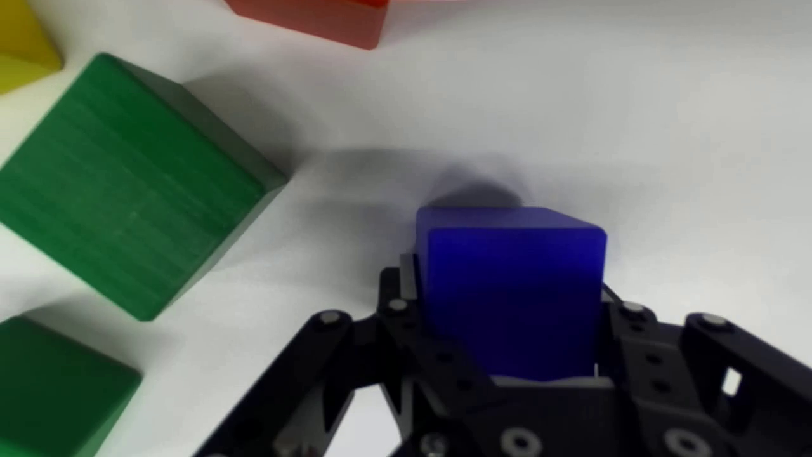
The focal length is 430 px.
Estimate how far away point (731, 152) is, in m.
0.180
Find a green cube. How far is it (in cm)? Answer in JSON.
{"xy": [136, 181], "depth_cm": 10.8}
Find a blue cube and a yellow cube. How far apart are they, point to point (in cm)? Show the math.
Blue cube: at (509, 259), depth ≈ 12.0 cm
Yellow cube: at (29, 58), depth ≈ 12.9 cm
Gap across the image ≈ 15.2 cm
Depth gap = 12.9 - 12.0 = 0.9 cm
Total distance = sqrt(gap across the image^2 + depth gap^2) = sqrt(15.2^2 + 0.9^2) = 15.2 cm
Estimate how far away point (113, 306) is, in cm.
16.1
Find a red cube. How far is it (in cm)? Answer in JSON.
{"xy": [345, 21], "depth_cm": 12.6}
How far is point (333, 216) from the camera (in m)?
0.165
